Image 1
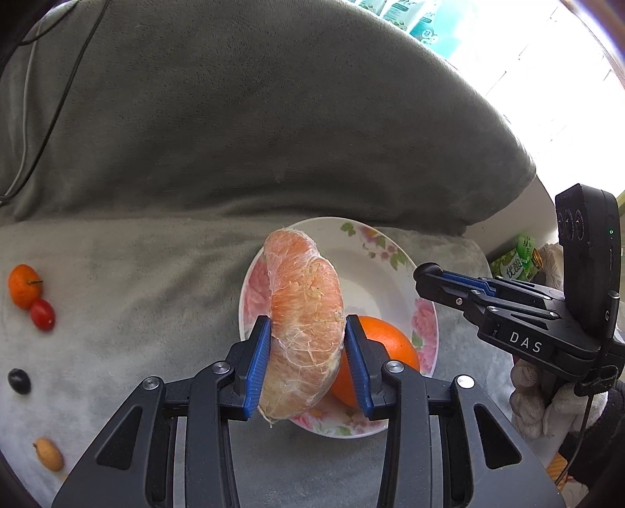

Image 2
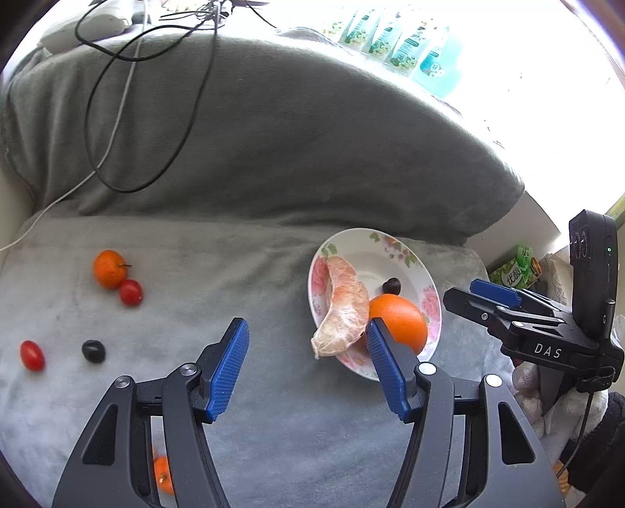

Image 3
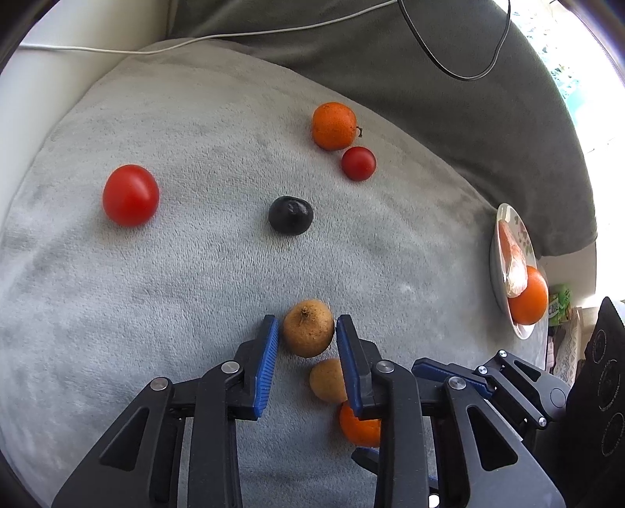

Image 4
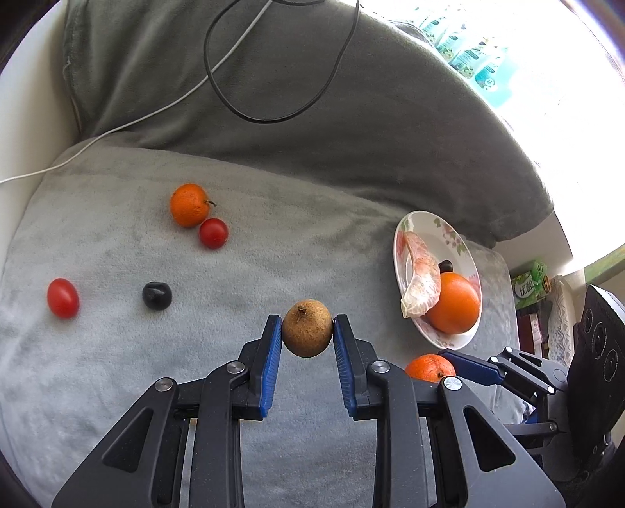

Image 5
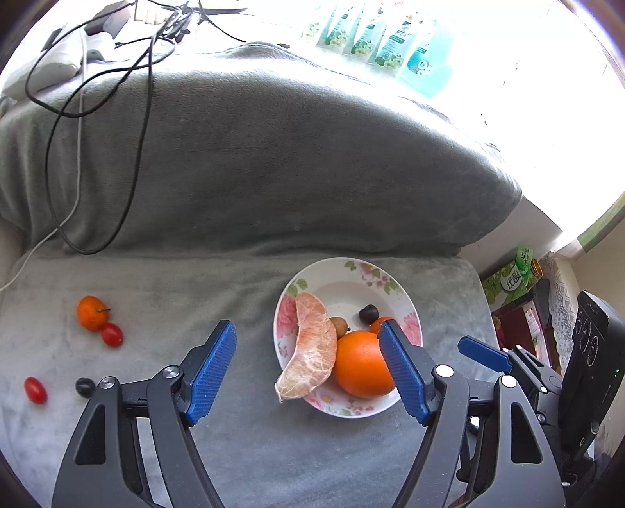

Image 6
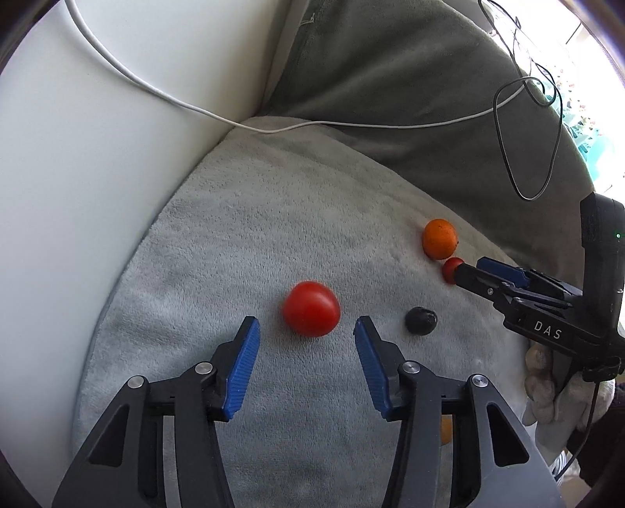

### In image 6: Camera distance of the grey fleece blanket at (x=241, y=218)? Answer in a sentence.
It's 6.2 inches away.

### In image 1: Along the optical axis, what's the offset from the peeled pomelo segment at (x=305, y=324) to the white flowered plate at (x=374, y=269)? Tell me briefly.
Something like 4.5 inches.

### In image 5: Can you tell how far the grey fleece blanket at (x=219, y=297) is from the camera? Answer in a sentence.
It's roughly 9.4 inches from the lens.

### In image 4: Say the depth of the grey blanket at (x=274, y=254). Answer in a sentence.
I'd estimate 8.4 inches.

